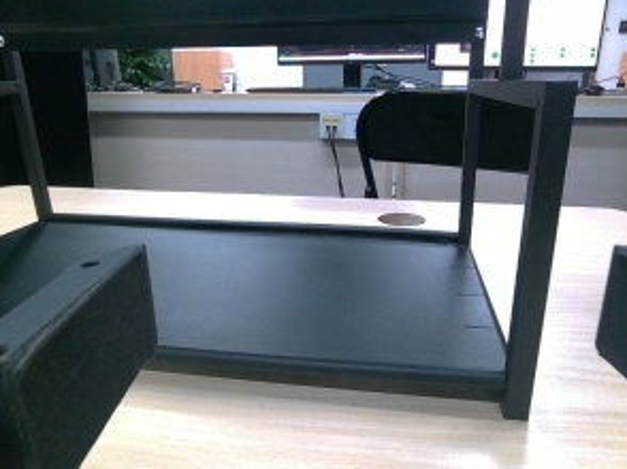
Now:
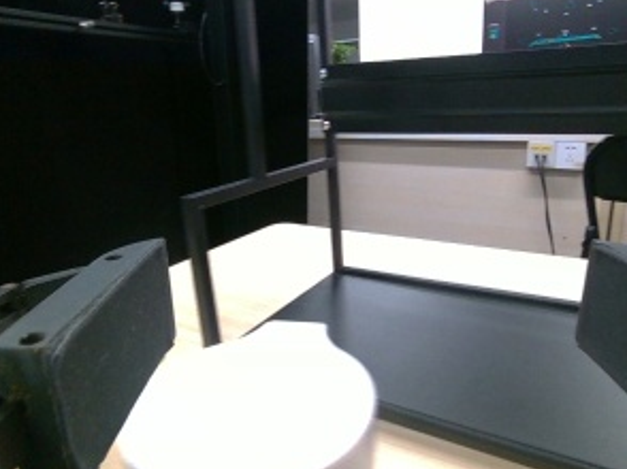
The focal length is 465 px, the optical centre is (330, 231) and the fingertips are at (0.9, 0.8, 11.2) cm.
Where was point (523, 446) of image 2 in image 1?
[262, 358]
